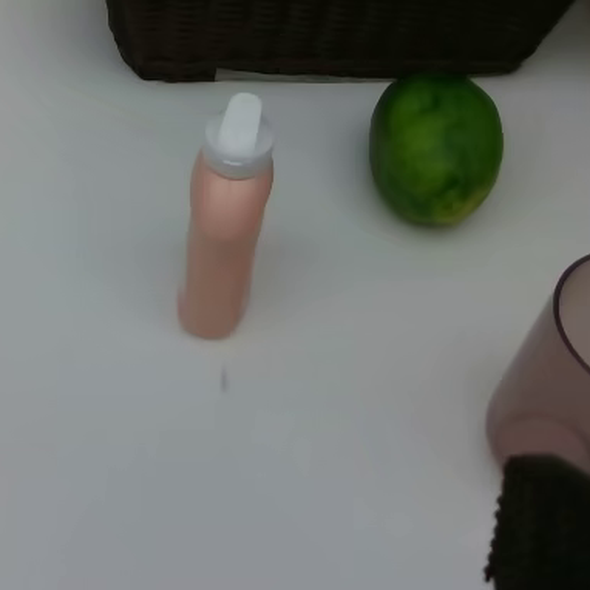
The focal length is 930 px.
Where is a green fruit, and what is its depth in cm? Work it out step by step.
Pixel: (434, 147)
Endpoints: (435, 74), (435, 227)
Span in pixels = 227 − 74 = 153 px
Physical span ≈ 7.5 cm
Distance from the camera = focal length × physical span ÷ span in pixels = 930 × 7.5 ÷ 153 = 45.6 cm
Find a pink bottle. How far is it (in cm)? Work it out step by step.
Pixel: (221, 226)
Endpoints: (191, 209), (262, 223)
Span in pixels = √((262 − 191)² + (223 − 209)²) = 72 px
Physical span ≈ 2.9 cm
Distance from the camera = focal length × physical span ÷ span in pixels = 930 × 2.9 ÷ 72 = 37.5 cm
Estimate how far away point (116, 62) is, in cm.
54.0
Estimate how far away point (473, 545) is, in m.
0.384
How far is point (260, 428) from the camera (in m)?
0.409
